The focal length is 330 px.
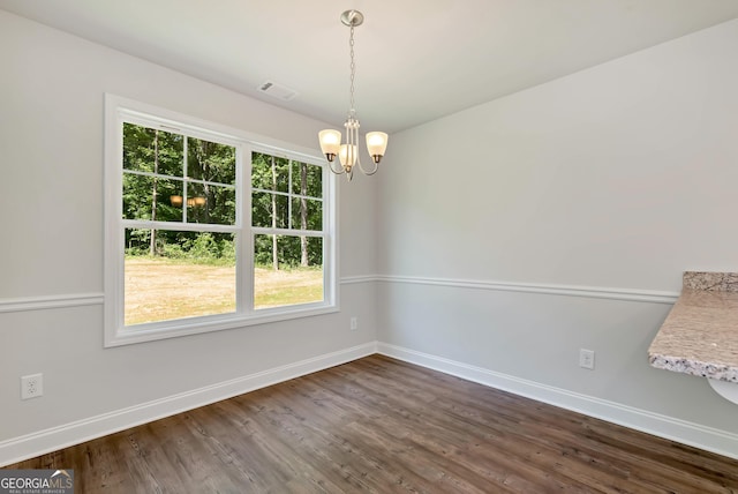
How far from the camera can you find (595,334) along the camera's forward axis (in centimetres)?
247

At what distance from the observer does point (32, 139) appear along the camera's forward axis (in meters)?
2.02

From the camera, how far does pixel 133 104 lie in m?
2.36

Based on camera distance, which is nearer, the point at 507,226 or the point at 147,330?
the point at 147,330

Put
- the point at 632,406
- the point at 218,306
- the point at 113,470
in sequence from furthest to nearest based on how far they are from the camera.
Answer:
the point at 218,306
the point at 632,406
the point at 113,470

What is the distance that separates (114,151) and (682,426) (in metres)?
4.16

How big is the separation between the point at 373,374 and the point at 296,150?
2.34 metres

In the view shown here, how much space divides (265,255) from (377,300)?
152cm

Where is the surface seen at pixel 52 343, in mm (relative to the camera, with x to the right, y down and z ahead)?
(-1967, 598, 2076)

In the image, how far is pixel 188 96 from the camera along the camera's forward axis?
104 inches

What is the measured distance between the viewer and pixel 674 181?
7.16 ft

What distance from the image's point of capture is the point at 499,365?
2996 millimetres

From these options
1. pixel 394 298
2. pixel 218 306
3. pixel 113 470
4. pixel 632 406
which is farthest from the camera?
pixel 394 298

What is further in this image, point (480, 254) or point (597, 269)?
point (480, 254)

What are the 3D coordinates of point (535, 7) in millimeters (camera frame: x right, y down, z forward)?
(933, -1340, 1871)

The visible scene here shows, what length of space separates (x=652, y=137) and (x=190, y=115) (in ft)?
11.0

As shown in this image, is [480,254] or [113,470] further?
[480,254]

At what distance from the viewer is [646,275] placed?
228 cm

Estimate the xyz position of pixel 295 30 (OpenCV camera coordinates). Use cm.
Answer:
(-46, -135, 209)

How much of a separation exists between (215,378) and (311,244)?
1.52 m

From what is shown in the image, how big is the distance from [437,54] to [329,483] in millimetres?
2736

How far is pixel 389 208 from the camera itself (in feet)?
12.9

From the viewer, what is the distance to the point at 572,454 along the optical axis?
6.62ft
